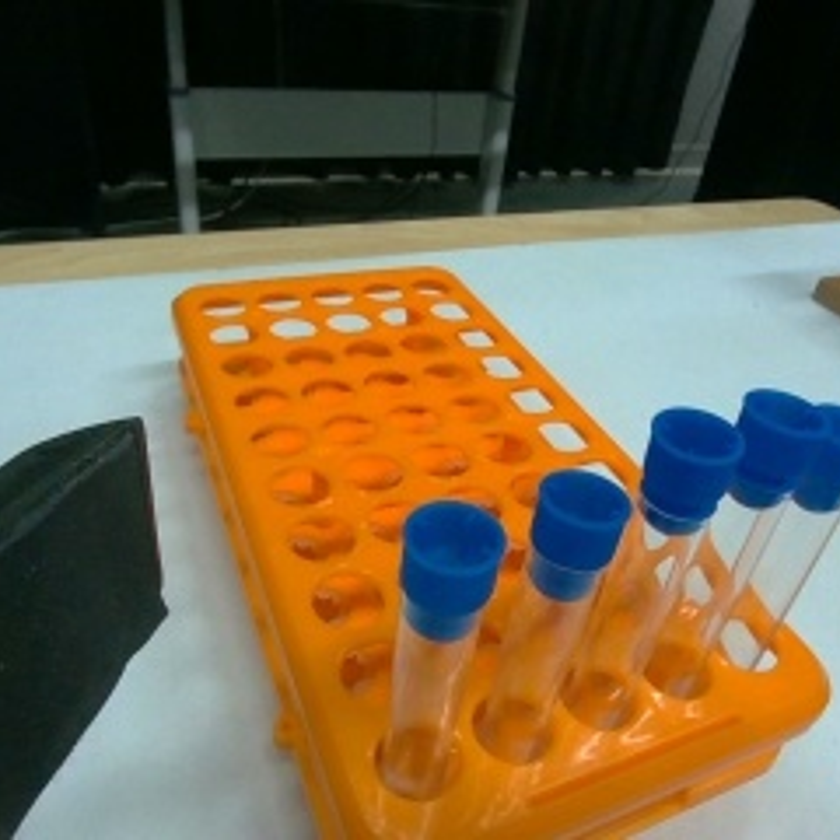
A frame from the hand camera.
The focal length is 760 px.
Counting sideways only, which of the blue-capped tube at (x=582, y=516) or the blue cap at (x=453, y=533) sits farther from the left side of the frame?
Answer: The blue-capped tube.
In standard pixel coordinates, does the blue-capped tube have a smaller x-coordinate than the blue cap at (x=453, y=533)?
Answer: No.
